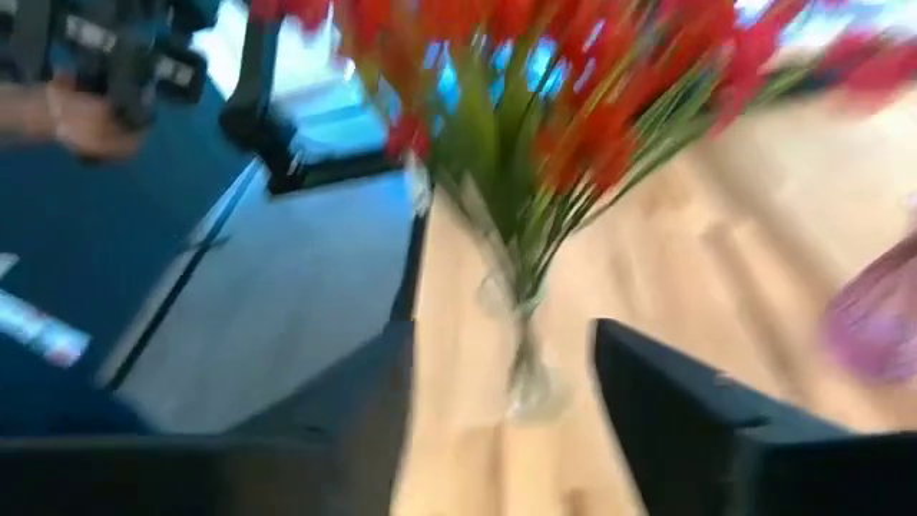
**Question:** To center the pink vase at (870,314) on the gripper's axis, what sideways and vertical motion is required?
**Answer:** right 28.3 centimeters; down 9.9 centimeters

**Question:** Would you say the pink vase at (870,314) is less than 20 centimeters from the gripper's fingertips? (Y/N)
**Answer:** N

